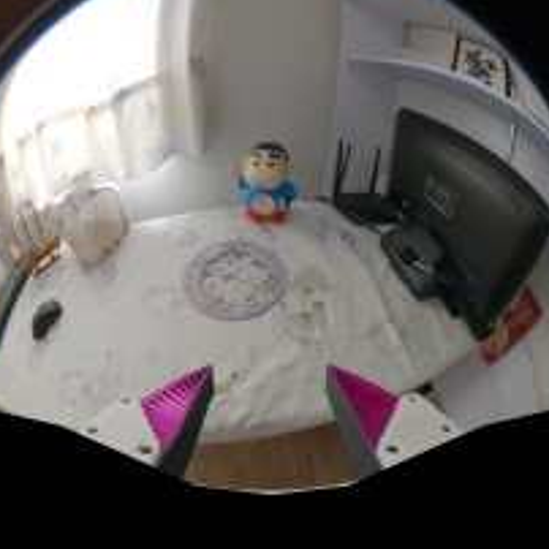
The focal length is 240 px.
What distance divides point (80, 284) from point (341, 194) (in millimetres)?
825

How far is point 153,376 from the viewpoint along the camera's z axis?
0.340 metres

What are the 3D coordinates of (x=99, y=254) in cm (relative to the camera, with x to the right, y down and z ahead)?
(-45.8, -5.6, 49.5)

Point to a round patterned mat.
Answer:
(237, 275)

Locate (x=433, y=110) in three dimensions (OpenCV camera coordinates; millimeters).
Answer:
(556, -578, 517)

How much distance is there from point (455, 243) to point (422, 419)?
488mm

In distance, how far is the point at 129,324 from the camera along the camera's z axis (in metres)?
0.402

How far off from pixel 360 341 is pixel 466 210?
349mm

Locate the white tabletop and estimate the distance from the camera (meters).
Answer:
(131, 316), 0.416 meters

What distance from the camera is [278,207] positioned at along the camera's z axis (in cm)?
60.3

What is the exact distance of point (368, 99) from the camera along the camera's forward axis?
66.5 centimetres

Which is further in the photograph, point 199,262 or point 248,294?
point 199,262

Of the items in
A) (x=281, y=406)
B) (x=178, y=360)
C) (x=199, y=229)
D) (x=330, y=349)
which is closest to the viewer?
(x=281, y=406)

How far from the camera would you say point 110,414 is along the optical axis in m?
0.071

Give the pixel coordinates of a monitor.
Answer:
(476,216)

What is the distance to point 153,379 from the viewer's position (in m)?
0.337

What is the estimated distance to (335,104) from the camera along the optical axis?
2.237ft

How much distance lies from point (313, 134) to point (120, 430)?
979 millimetres

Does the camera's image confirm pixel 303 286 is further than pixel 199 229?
No

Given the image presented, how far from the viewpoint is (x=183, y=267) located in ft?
1.697

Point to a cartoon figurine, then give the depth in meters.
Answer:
[262, 180], 0.529 meters

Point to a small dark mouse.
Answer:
(47,319)
